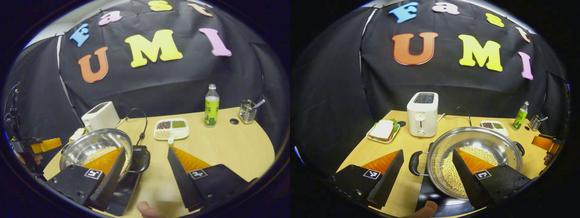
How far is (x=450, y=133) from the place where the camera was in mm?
278

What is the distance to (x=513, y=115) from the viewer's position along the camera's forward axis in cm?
61.4

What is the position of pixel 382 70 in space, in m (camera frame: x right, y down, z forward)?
(-0.360, -0.305, 0.557)

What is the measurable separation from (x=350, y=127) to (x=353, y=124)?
1.52 inches

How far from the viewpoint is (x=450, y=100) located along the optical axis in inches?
26.22

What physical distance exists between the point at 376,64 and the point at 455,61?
54.8 centimetres

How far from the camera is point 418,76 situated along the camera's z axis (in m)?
0.60

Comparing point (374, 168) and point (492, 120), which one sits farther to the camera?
point (492, 120)

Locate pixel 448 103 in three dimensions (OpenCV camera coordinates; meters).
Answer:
(0.097, -0.047, 0.675)

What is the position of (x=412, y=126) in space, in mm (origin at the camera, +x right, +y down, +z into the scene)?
(-90, 78, 374)

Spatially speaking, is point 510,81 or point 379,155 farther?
point 510,81

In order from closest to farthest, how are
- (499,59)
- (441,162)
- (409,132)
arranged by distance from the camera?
(441,162), (409,132), (499,59)

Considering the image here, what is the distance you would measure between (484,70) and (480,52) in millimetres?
155

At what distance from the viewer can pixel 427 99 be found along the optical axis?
43.6cm

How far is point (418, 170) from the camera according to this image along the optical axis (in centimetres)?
23.2

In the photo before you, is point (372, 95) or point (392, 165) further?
point (372, 95)

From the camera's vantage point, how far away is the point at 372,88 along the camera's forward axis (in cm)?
60.1

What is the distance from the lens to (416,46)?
0.50 metres

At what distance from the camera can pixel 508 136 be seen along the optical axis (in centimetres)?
37.5

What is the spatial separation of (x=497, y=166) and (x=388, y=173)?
117 mm

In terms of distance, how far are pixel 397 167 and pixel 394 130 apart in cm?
31.4

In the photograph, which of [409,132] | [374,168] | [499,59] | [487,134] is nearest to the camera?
[374,168]

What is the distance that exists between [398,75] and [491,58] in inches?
26.69
